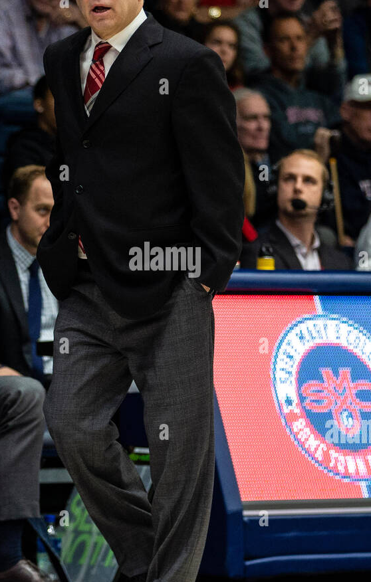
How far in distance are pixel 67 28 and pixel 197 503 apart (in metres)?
8.38

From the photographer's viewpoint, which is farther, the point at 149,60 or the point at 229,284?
the point at 229,284

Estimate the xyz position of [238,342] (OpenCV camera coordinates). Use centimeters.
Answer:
(18, 17, 917)

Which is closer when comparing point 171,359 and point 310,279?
point 171,359

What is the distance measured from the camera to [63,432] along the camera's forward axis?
694 cm

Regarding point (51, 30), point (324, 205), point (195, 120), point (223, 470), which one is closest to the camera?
point (195, 120)

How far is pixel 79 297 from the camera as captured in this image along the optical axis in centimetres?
714

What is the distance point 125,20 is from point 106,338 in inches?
32.2

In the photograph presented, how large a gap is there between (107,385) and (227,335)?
2.08 m

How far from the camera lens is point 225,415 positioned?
29.4ft

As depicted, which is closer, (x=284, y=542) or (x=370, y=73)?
(x=284, y=542)

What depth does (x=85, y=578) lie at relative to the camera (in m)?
9.61

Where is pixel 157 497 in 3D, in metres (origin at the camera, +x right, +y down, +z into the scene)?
(-0.07, 0.52, 6.93)

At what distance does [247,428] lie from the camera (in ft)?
29.4

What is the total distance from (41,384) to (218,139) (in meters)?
3.05

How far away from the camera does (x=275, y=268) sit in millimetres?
11558

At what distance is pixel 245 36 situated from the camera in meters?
16.5

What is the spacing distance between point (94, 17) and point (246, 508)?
2189mm

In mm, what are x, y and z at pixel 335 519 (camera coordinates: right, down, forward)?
(486, 740, 8910)

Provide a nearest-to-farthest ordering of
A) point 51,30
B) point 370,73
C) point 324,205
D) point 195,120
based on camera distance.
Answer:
point 195,120, point 324,205, point 51,30, point 370,73

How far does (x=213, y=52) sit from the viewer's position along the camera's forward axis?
22.8 ft

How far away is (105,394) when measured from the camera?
710 cm

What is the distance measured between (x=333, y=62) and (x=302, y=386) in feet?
26.3
